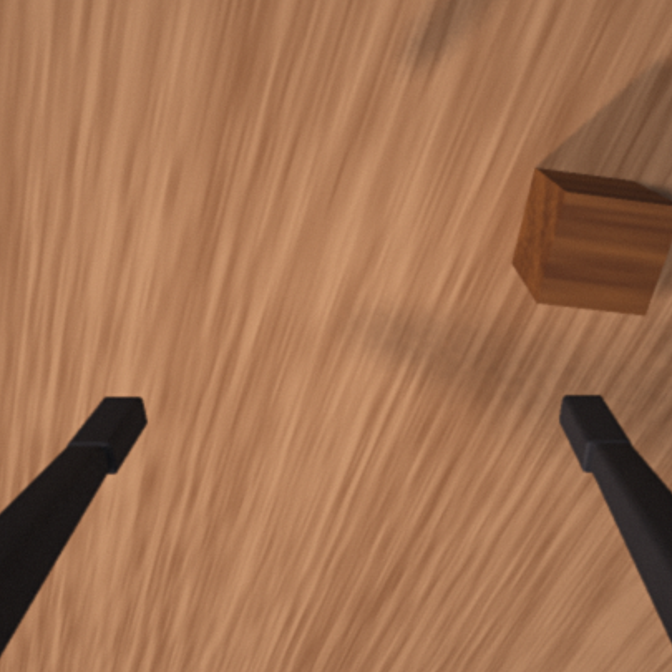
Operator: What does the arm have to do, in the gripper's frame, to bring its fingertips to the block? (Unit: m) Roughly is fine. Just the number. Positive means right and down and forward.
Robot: (0.07, -0.03, 0.04)
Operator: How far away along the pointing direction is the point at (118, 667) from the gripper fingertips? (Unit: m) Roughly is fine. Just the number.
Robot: 0.08
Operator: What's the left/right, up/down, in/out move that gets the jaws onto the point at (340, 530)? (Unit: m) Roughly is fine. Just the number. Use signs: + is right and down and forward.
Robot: (-0.01, 0.12, 0.08)
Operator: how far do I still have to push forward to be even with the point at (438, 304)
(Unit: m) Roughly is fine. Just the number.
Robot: 0.08
